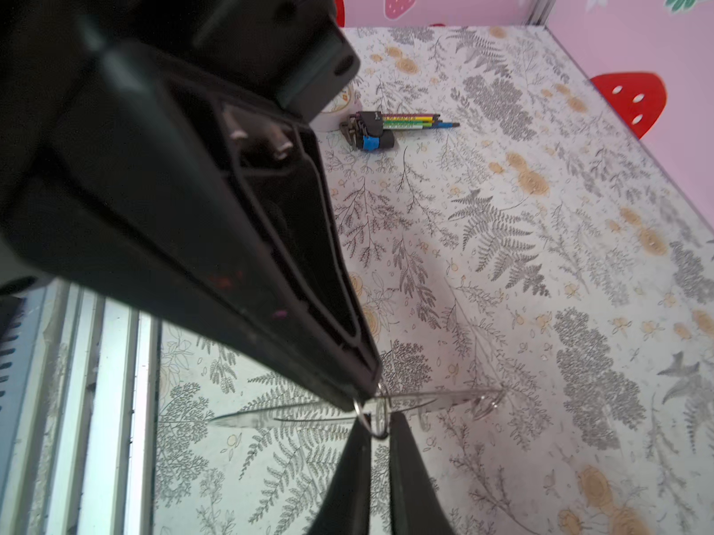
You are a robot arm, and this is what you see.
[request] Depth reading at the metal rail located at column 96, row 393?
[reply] 271 millimeters
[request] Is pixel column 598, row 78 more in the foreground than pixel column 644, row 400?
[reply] no
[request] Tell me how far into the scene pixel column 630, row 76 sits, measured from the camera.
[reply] 484 millimeters
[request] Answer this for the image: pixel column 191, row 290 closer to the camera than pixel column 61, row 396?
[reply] yes
